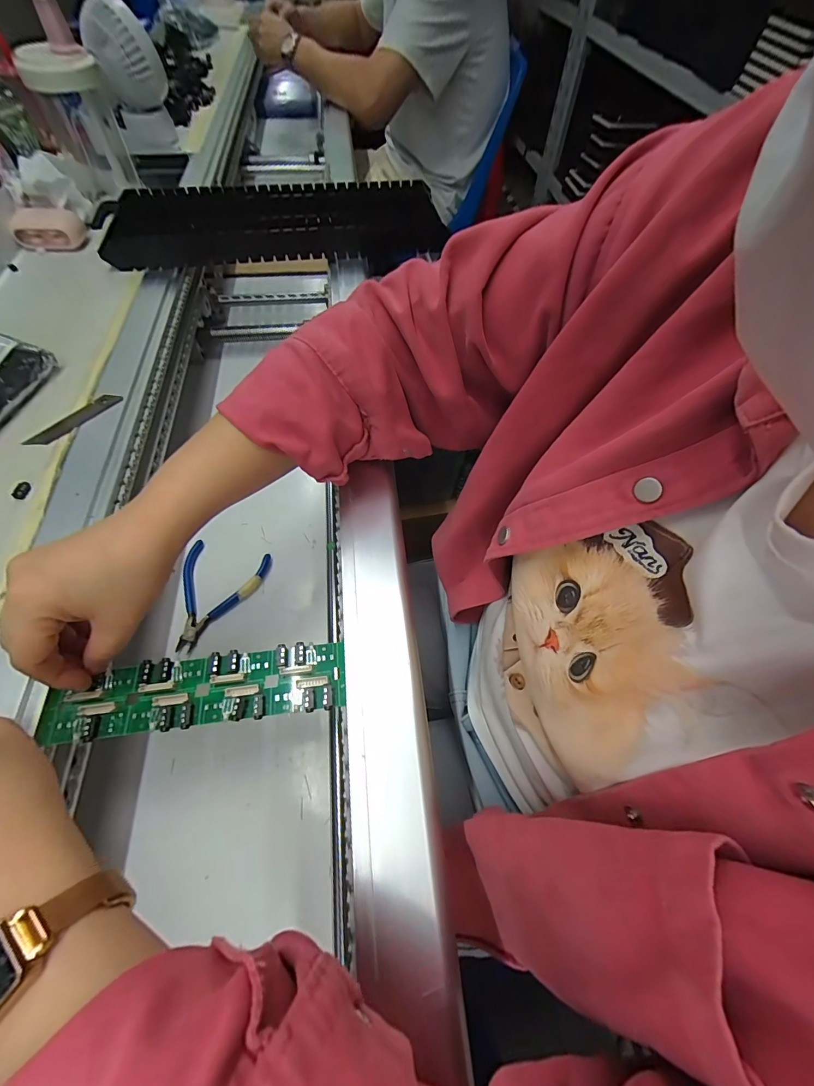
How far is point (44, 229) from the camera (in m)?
0.462
